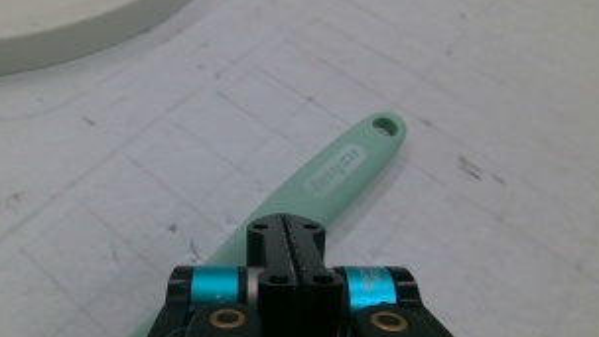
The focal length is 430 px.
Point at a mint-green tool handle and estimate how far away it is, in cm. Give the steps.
Pixel: (333, 176)
Opposite edges: (291, 178), (331, 221)
Size in the image = sqrt((331 - 291)^2 + (221 - 178)^2) = 59 px
Physical size: about 1.6 cm
Depth = focal length * physical size / size in the image = 430 * 1.6 / 59 = 11.7 cm
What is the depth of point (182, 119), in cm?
13.8
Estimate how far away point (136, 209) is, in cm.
12.0
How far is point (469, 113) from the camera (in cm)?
14.8
